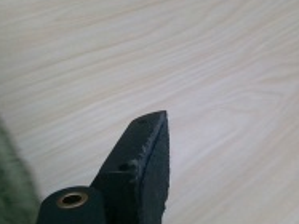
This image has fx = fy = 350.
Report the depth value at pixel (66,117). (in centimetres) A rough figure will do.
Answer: 29
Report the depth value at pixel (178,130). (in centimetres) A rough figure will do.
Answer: 29
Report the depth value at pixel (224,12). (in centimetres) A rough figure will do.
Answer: 40
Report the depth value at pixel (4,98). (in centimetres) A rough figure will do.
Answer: 29
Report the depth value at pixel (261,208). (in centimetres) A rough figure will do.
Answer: 26
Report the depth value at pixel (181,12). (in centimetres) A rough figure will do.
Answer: 39
